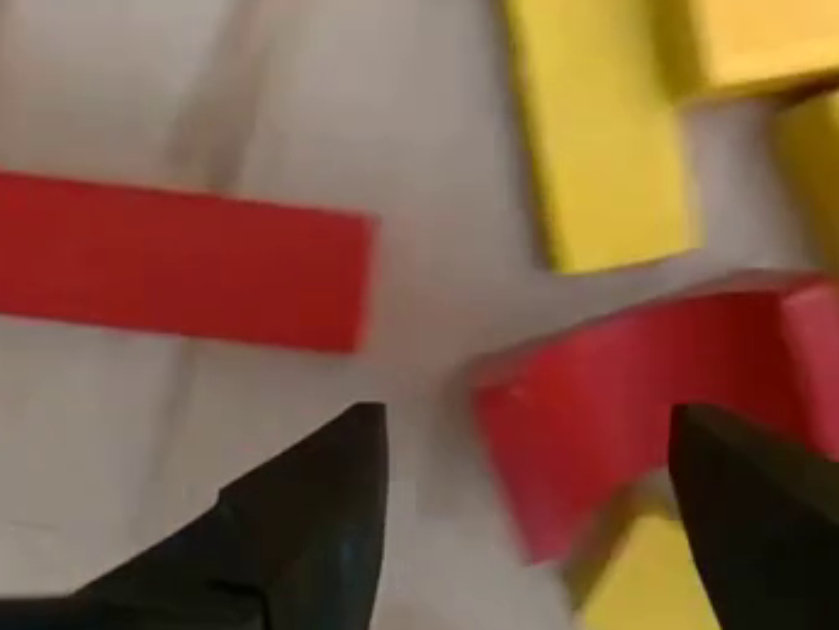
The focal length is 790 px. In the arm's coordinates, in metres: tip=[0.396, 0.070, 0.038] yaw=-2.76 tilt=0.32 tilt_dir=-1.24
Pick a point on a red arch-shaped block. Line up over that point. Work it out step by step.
Red arch-shaped block: at (616, 395)
Where the gripper would land: (522, 417)
Gap right in the picture ≈ 0.017 m
Gap up in the picture ≈ 0.001 m
Picture right, in the arm's axes = (cos(yaw), sin(yaw)) = (cos(-2.76), sin(-2.76)) = (-0.928, -0.372)
Picture up, in the arm's axes = (-sin(yaw), cos(yaw)) = (0.372, -0.928)
Move = gap right * picture right + gap up * picture up = 0.017 * (-0.928, -0.372) + 0.001 * (0.372, -0.928) = (-0.015, -0.007) m
New position = tip + move = (0.396, 0.070) + (-0.015, -0.007) = (0.381, 0.063) m
Distance to move = sqrt((-0.015)^2 + (-0.007)^2) = 0.017 m
Already lined up (within 0.02 m)? 0.017 < 0.02, so yes
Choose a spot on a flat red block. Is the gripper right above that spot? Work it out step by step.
Flat red block: at (139, 259)
Where the gripper would land: (522, 417)
Gap right in the picture ≈ -0.063 m
Gap up in the picture ≈ 0.024 m
Picture right, in the arm's axes = (cos(yaw), sin(yaw)) = (cos(-2.76), sin(-2.76)) = (-0.928, -0.372)
Picture up, in the arm's axes = (-sin(yaw), cos(yaw)) = (0.372, -0.928)
Move = gap right * picture right + gap up * picture up = -0.063 * (-0.928, -0.372) + 0.024 * (0.372, -0.928) = (0.067, 0.001) m
New position = tip + move = (0.396, 0.070) + (0.067, 0.001) = (0.463, 0.071) m
Distance to move = sqrt(0.067^2 + 0.001^2) = 0.067 m
Lined up (within 0.02 m)? 0.067 >= 0.02, so no
